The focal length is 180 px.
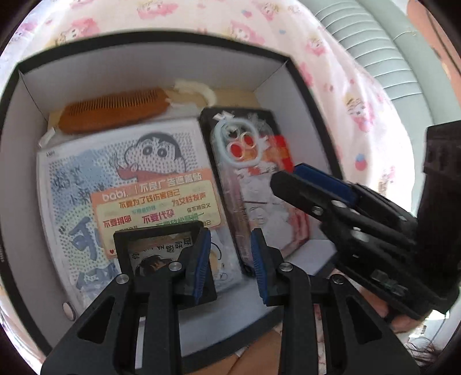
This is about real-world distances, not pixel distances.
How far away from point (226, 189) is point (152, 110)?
0.365ft

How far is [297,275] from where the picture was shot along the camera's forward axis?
0.235ft

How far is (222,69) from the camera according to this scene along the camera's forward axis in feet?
0.505

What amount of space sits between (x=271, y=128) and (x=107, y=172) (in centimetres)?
18.9

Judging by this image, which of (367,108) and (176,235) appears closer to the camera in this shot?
(176,235)

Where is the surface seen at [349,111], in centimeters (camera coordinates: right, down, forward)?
(26.2, -16.5, 29.1)

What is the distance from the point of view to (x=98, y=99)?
126 mm

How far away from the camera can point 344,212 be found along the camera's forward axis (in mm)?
88

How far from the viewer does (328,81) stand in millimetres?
296

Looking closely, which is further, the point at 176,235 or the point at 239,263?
the point at 239,263

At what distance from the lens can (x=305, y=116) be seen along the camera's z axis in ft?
0.613

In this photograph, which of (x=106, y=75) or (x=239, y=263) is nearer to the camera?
(x=106, y=75)

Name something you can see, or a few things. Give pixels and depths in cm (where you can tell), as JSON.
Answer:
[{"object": "clear phone case", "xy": [245, 161]}, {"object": "black box", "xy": [161, 43], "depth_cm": 9.6}, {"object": "grey-green padded headboard", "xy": [374, 43]}, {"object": "cartoon sheet", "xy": [95, 179], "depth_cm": 11.8}, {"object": "brown comb", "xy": [115, 111], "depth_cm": 13.8}, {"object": "sticker card", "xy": [155, 202], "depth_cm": 14.1}]

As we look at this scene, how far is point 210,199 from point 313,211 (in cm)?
9.3

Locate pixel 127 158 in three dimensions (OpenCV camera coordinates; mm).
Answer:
(-86, -25, 133)

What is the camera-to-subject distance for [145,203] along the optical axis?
5.38 inches

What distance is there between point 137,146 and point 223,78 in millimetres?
117

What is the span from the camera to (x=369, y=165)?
276 millimetres
